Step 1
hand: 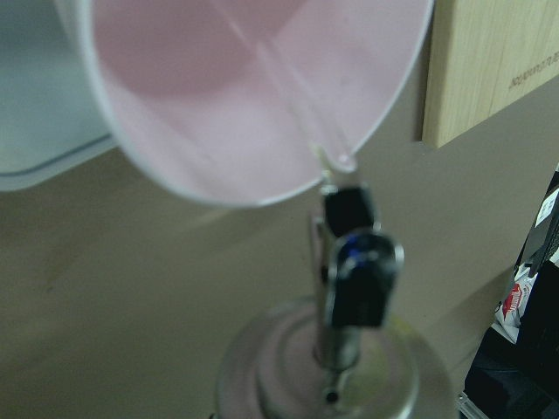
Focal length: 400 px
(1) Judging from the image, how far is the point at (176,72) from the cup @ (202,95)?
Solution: 0.016 metres
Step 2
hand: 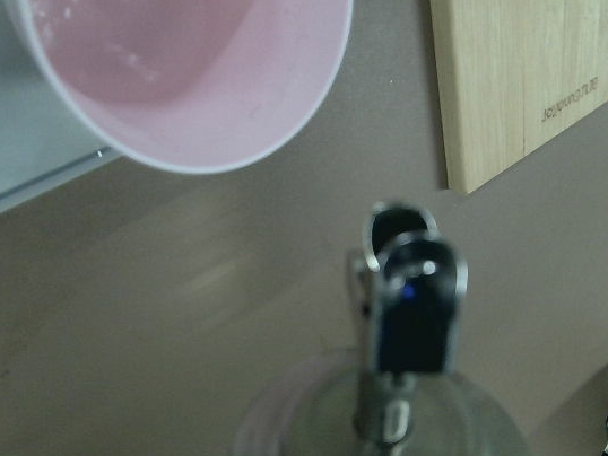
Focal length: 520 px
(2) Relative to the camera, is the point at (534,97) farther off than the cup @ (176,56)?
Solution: Yes
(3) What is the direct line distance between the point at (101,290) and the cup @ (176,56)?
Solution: 0.126 metres
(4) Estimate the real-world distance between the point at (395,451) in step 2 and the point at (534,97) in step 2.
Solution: 0.290 metres
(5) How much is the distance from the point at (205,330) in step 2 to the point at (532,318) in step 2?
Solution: 0.367 metres
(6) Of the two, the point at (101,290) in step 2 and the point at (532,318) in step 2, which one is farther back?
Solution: The point at (532,318) in step 2
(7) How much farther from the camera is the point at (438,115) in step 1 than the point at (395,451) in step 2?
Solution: 0.144 metres
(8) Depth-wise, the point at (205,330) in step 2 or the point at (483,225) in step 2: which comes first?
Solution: The point at (205,330) in step 2
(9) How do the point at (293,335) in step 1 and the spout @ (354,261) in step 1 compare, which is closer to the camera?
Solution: The spout @ (354,261) in step 1
